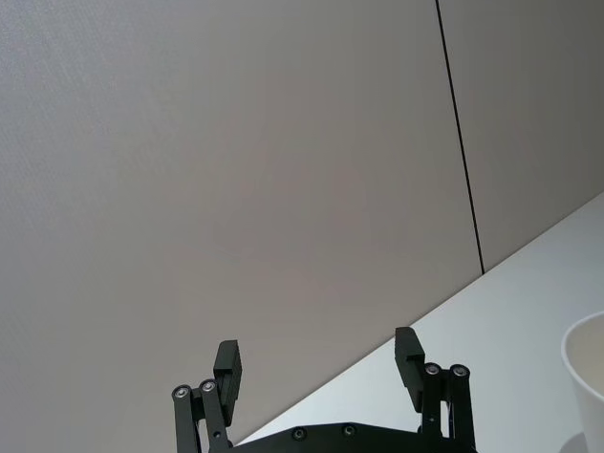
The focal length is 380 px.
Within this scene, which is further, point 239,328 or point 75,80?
point 239,328

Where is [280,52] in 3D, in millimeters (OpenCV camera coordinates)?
(-20, -164, 353)

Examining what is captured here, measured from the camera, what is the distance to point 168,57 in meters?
0.307

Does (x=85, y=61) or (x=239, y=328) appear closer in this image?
(x=85, y=61)

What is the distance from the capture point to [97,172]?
29.4cm

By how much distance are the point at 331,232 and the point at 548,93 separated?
428 mm

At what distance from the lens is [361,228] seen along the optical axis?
430 mm

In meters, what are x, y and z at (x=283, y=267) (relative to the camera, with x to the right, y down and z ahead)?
(-0.019, 0.042, 0.387)

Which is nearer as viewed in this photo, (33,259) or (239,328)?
(33,259)

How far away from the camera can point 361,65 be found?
398 millimetres

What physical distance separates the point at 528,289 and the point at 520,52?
12.87 inches

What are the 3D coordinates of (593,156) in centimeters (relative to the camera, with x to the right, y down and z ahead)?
(50.9, -12.2, 65.2)

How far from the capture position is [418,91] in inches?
17.39

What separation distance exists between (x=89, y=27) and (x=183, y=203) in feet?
0.486

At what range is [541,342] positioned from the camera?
387 mm

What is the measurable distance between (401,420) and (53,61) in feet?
1.355

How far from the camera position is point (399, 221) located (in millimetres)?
455

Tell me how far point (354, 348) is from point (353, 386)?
1.96 inches

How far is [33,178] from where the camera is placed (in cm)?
27.3

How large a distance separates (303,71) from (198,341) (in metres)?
0.279

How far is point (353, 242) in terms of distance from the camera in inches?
16.77
